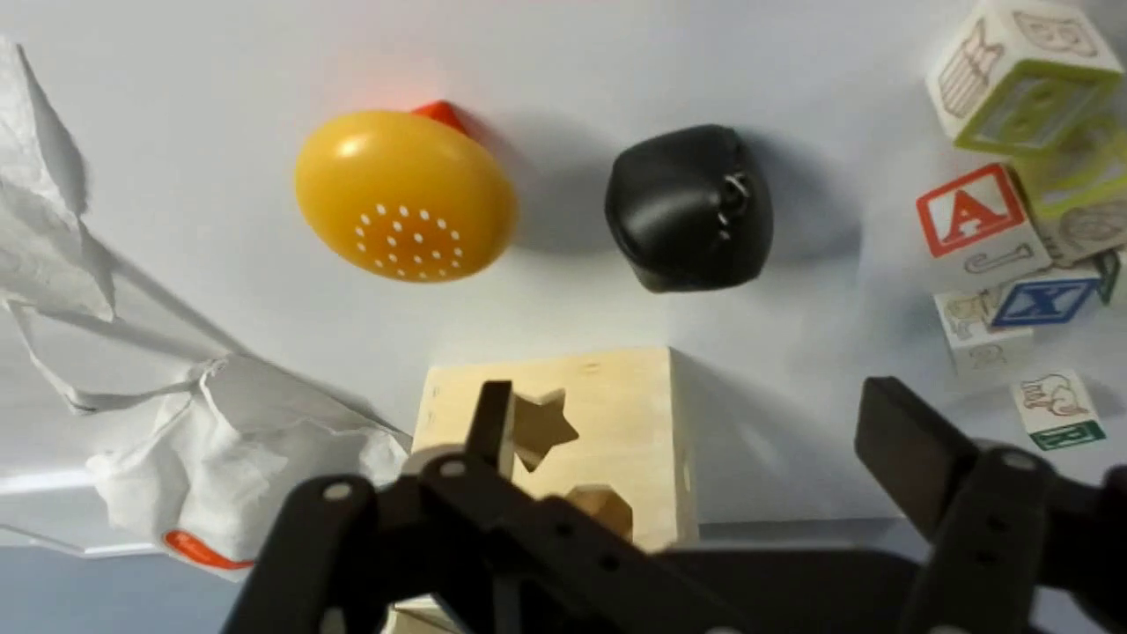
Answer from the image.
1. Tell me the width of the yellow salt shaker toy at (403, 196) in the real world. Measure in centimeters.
6.7
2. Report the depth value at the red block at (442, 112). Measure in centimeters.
22.4
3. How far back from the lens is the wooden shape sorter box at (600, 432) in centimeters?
32.7
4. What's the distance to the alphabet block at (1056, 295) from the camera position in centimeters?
24.3
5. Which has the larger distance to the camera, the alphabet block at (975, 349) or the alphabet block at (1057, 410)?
alphabet block at (1057, 410)
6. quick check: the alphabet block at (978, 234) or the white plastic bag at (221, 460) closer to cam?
alphabet block
